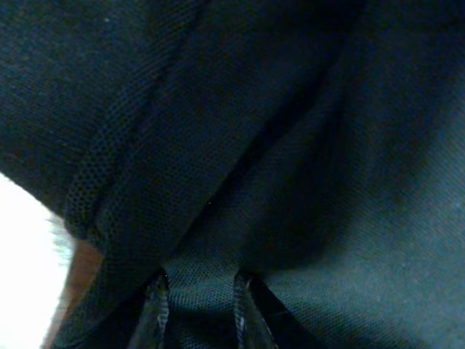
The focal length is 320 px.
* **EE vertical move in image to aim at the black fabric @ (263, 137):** Up
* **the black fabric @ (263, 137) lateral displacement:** 0.7 in right
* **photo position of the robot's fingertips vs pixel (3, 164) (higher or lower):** Lower
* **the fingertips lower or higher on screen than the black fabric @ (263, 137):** Lower
